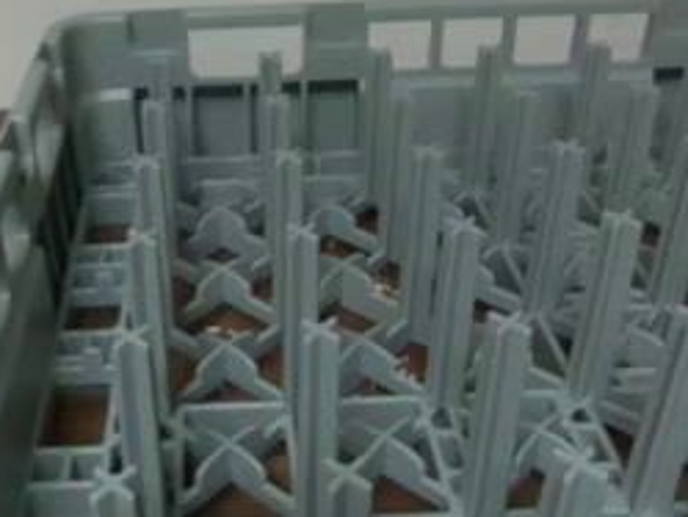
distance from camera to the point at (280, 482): 12.2 in
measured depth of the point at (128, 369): 10.0 in
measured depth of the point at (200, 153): 19.7 in
